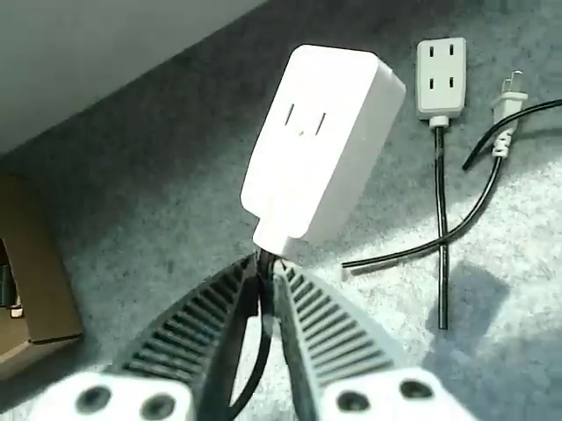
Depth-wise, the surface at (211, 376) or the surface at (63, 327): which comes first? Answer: The surface at (211, 376).
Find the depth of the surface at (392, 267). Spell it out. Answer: Ten inches.
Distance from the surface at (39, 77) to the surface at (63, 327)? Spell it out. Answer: Seven inches.
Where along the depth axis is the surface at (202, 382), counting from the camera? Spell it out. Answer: Three inches.
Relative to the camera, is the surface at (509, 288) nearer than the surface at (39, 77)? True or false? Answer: True.
